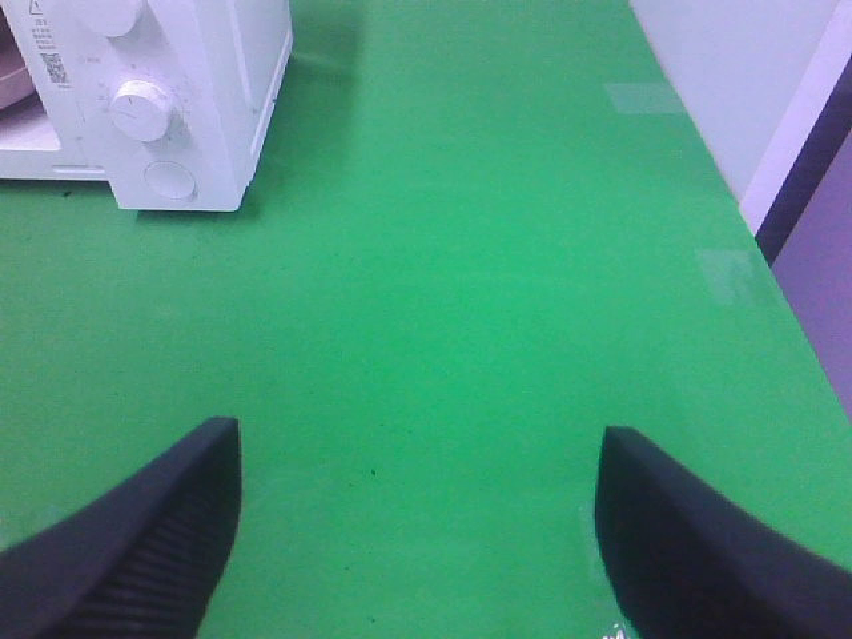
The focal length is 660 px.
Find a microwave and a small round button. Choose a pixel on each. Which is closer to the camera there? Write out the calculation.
Microwave: pixel (143, 96), depth ≈ 42.5 cm
Small round button: pixel (169, 180), depth ≈ 48.8 cm
Compare the depths: 42.5 < 48.8
Closer: microwave
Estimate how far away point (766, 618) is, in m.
0.077
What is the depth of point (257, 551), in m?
0.366
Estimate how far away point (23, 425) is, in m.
0.410
